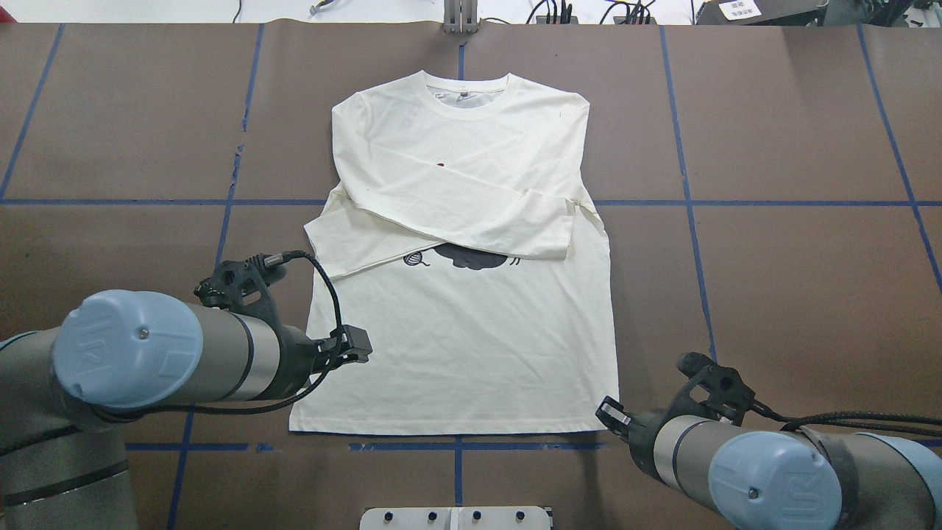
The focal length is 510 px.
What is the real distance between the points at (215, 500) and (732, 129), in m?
1.055
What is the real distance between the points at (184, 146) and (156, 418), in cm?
47.8
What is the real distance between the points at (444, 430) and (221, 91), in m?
0.754
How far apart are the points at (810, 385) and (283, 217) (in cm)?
89.6
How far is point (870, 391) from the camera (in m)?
0.792
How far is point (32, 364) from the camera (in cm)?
35.5
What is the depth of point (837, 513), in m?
0.364
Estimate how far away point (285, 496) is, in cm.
73.2
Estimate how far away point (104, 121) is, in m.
0.943
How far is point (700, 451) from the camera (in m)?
0.431
